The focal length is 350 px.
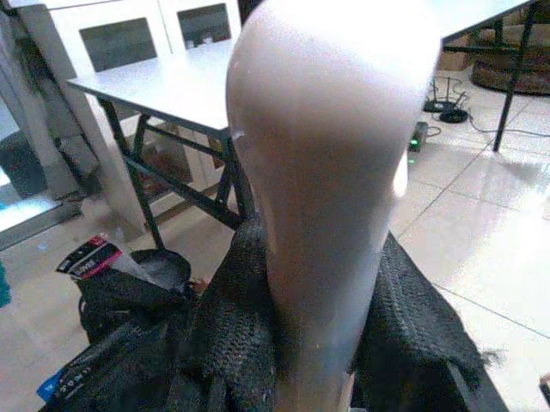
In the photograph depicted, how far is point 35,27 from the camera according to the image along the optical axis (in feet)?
3.637

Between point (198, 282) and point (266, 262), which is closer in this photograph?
point (266, 262)

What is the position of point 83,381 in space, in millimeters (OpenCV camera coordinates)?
(-382, 342, 690)

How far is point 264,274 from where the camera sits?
6.8cm

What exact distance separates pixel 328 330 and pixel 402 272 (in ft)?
0.062

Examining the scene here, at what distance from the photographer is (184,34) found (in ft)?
4.121

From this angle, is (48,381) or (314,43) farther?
(48,381)

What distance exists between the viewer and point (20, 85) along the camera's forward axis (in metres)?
1.215

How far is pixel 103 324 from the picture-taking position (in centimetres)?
77.1

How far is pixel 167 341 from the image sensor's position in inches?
29.51

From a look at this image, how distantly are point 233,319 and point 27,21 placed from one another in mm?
1463

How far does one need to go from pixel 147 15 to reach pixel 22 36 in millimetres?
442

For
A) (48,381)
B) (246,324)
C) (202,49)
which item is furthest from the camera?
(202,49)

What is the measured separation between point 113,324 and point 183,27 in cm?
101.5

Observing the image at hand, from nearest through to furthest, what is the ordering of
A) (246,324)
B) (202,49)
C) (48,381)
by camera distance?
(246,324), (48,381), (202,49)

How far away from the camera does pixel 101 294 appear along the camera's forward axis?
0.789 metres

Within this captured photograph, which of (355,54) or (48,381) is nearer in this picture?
(355,54)

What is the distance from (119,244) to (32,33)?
0.862 meters

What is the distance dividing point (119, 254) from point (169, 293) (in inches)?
5.85

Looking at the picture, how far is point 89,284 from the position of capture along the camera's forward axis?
0.804m

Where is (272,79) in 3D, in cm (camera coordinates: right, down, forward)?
(-0.1, -2.2, 6.1)

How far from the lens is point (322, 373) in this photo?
0.071 meters

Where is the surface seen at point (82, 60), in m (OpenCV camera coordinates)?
(-0.597, -0.448, 1.064)
